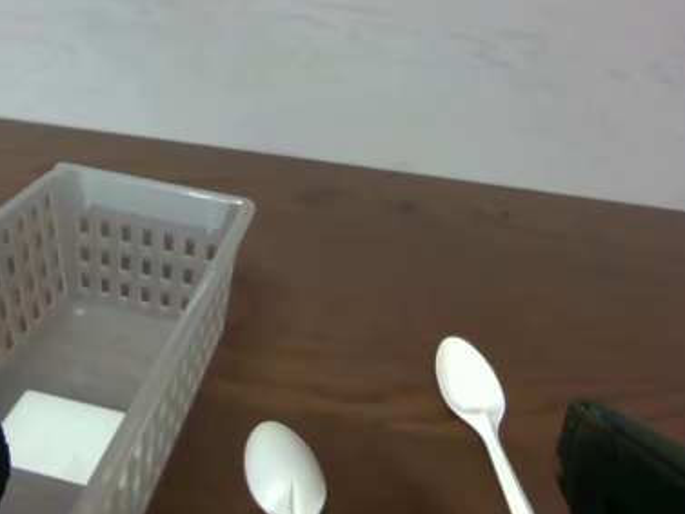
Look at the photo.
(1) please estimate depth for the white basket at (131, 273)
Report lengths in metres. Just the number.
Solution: 0.349
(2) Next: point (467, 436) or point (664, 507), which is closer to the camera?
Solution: point (664, 507)
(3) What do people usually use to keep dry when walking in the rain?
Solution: An umbrella
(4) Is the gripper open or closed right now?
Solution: It looks open.
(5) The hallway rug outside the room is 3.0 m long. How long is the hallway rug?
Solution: 3.0 m
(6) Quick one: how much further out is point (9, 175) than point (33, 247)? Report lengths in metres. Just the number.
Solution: 0.176
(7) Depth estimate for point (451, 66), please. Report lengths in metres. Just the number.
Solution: 0.570
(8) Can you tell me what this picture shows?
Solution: A brown wooden surface holds a translucent white plastic basket with a white rectangular item inside and two white plastic spoons, with dark gripper parts at the edges of the view.
